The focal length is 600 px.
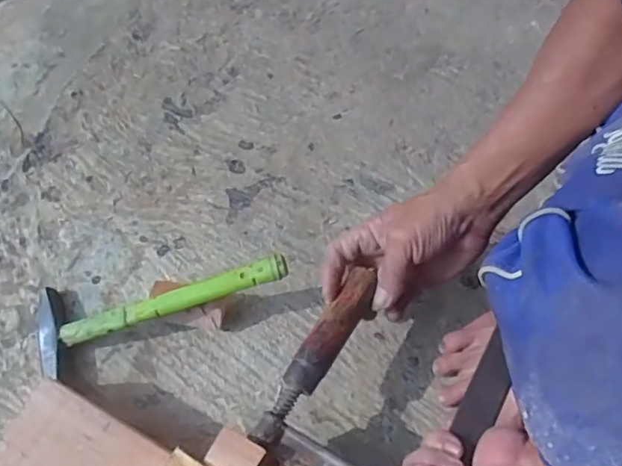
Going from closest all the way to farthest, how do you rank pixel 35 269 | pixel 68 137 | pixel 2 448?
pixel 2 448 < pixel 35 269 < pixel 68 137

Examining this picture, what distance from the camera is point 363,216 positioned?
0.634m

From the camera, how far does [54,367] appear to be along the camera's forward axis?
21.06 inches

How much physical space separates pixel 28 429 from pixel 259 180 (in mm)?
321

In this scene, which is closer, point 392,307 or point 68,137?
point 392,307

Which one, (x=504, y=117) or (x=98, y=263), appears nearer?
(x=504, y=117)

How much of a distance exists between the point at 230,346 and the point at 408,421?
0.178 metres

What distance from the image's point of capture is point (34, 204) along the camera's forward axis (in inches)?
24.24

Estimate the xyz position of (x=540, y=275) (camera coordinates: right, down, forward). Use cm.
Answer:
(9.2, 1.7, 24.3)

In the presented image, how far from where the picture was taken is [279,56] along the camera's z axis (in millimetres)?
715

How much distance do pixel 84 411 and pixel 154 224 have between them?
0.674ft

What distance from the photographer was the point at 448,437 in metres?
0.440

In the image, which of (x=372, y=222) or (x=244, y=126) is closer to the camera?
(x=372, y=222)

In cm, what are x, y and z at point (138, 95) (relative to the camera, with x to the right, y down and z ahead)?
(-19.8, -15.8, 68.3)

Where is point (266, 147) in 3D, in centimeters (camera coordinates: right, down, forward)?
(-4.9, -9.5, 66.2)

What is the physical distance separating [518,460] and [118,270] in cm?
39.7

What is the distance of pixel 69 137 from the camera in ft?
2.142

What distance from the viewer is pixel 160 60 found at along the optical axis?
704 mm

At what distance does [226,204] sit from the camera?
2.061 ft

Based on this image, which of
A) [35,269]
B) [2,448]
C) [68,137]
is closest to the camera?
[2,448]

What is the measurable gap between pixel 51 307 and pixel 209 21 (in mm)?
389

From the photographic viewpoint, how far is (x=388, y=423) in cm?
54.7

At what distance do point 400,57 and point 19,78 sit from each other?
0.447m
